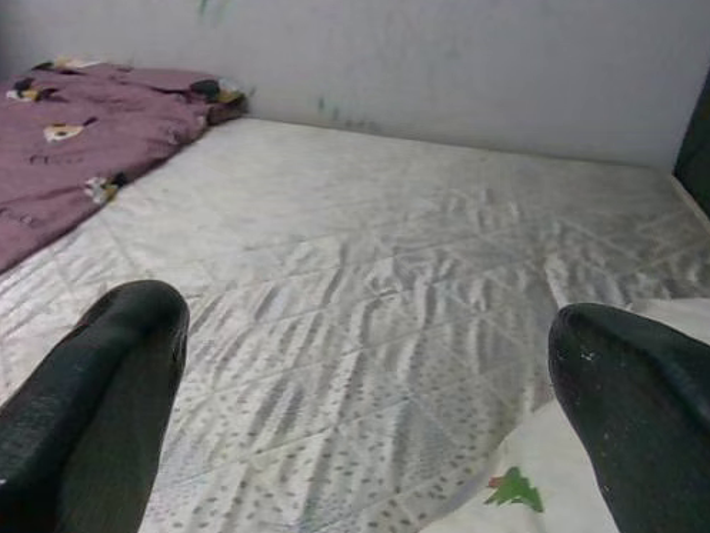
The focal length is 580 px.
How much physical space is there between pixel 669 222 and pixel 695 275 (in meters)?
0.197

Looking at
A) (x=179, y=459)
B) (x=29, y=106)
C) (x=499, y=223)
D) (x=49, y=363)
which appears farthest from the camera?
(x=29, y=106)

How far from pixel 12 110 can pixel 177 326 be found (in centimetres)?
150.6

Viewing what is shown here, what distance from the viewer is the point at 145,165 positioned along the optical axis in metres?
1.160

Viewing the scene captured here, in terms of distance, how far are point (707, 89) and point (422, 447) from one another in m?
1.069

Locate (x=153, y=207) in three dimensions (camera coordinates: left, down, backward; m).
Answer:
(0.358, -0.103, -1.025)

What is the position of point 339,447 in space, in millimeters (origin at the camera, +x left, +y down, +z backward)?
(16, 183, -584)

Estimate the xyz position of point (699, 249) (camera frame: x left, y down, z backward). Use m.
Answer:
(-0.596, -0.029, -1.033)

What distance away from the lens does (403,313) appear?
800 millimetres

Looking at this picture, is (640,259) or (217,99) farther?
(217,99)

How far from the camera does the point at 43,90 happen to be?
4.671ft

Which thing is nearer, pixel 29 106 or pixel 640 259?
pixel 640 259

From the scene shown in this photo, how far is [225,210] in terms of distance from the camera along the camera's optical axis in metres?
1.033

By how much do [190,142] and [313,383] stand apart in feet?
2.770

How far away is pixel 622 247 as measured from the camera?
1.021 m

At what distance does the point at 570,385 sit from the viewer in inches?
3.84

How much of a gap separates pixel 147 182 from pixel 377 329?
0.609m

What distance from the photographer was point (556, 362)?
0.104m

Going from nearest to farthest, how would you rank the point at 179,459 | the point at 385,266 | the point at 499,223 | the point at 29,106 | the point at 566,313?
the point at 566,313
the point at 179,459
the point at 385,266
the point at 499,223
the point at 29,106

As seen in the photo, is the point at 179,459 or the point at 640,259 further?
the point at 640,259

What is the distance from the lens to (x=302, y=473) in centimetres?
55.3

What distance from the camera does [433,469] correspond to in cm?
57.1

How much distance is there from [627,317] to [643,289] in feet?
2.978
